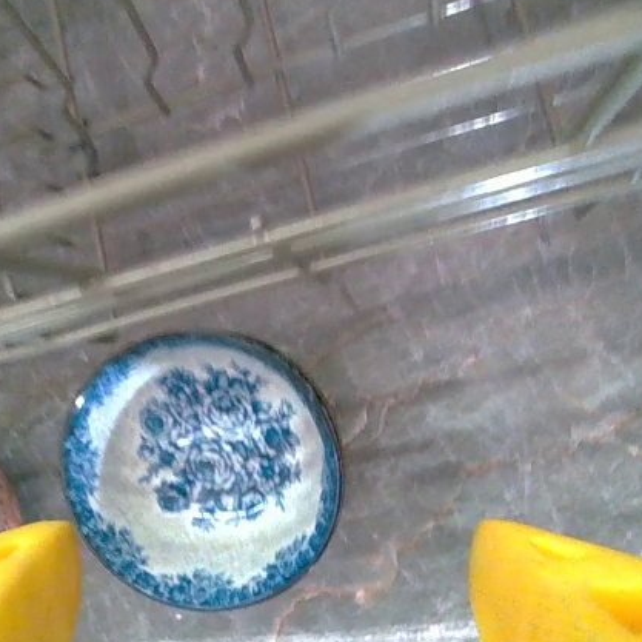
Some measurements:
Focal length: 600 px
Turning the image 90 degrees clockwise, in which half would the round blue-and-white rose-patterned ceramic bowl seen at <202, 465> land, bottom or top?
Top
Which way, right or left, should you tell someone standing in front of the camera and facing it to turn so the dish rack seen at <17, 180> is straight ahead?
Right
